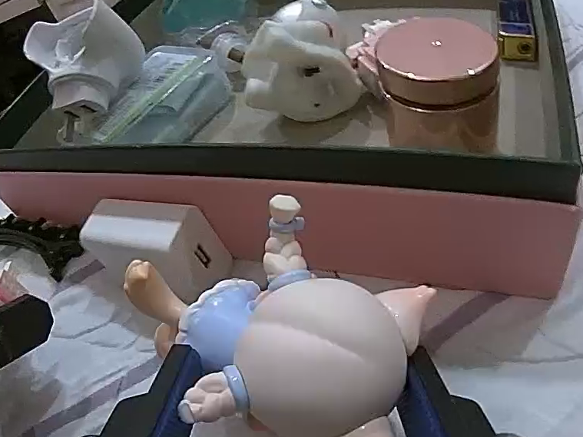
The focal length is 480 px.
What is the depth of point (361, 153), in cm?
12.6
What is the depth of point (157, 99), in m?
0.224
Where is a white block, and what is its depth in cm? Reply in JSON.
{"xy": [173, 237], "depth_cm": 15.9}
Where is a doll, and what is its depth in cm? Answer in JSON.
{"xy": [309, 355], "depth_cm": 9.4}
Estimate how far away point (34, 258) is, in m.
0.229
